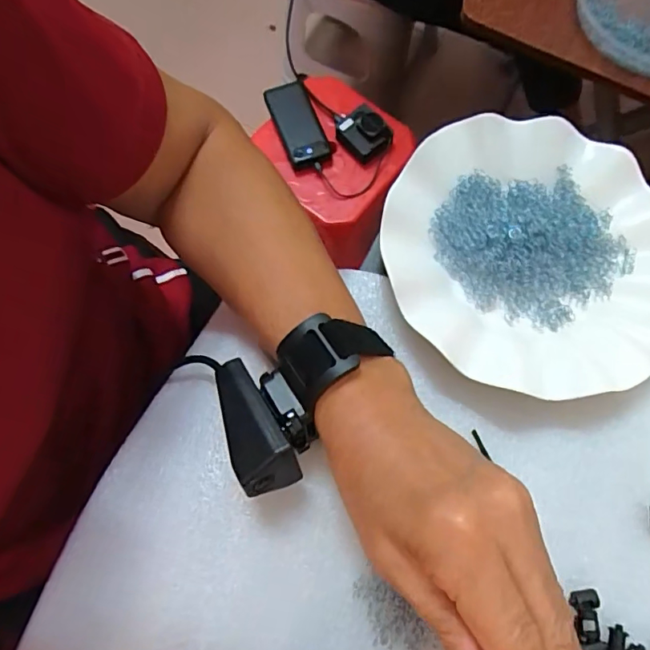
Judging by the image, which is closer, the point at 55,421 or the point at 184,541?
the point at 184,541

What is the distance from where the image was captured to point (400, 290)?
291 mm

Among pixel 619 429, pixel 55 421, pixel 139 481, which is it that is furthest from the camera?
pixel 55 421

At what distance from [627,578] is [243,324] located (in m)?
0.277

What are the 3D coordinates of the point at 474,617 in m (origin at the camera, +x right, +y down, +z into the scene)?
(0.053, 0.103, 0.173)

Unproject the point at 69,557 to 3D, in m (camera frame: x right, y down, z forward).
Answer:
(-0.145, 0.133, 0.299)

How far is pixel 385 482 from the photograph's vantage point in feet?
0.661

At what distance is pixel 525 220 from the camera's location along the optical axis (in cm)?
30.2

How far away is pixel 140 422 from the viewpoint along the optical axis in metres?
0.340

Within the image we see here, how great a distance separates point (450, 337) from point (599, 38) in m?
0.552

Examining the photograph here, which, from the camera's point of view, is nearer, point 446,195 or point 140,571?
point 140,571

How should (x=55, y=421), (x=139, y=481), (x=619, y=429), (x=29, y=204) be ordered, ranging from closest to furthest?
1. (x=29, y=204)
2. (x=619, y=429)
3. (x=139, y=481)
4. (x=55, y=421)

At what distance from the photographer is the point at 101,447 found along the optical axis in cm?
40.8

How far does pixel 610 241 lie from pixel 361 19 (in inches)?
33.65

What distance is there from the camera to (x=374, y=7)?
0.925 metres

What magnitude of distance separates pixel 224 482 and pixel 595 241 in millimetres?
268

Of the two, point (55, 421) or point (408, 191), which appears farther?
point (55, 421)

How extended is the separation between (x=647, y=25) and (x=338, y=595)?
73.7 cm

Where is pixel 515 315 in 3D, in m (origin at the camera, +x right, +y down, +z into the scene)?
(0.117, -0.006, 0.301)

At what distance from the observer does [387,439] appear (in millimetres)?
217

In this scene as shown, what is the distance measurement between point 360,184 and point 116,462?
2.167ft

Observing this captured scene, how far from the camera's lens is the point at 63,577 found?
296mm

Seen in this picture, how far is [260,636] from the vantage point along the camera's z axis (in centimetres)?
26.6
